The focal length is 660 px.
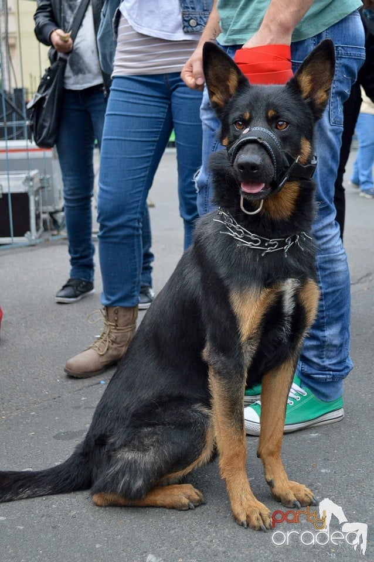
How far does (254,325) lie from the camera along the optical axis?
92.0 inches

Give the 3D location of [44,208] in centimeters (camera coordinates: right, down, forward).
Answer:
(-165, -85, 769)

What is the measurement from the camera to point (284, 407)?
259 cm

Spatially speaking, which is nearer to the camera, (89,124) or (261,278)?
(261,278)

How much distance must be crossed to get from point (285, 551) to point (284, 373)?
64cm

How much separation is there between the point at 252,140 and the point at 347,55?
92cm

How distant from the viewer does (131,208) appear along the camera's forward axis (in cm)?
365

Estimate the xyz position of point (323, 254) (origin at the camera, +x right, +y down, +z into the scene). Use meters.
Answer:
(0.61, -0.12, 2.98)

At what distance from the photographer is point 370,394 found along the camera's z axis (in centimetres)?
355

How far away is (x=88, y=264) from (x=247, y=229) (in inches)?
123

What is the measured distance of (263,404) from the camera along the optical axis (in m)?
2.62

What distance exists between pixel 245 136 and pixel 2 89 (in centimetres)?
510

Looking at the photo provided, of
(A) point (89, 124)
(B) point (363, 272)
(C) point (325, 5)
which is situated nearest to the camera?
(C) point (325, 5)

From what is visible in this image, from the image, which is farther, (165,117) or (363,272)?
(363,272)

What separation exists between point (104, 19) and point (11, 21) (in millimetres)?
5830

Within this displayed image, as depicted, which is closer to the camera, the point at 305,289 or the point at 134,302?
the point at 305,289

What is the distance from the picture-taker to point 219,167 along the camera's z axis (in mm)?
2486

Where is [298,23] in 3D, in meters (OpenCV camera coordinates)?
(0.45, -1.04, 2.68)

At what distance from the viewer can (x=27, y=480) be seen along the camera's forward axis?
2.53 meters

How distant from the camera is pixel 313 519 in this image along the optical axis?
95.8 inches

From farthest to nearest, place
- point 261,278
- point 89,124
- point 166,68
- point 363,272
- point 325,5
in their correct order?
point 363,272 → point 89,124 → point 166,68 → point 325,5 → point 261,278

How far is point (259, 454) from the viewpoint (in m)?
2.60

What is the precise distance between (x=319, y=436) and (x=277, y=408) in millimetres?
629
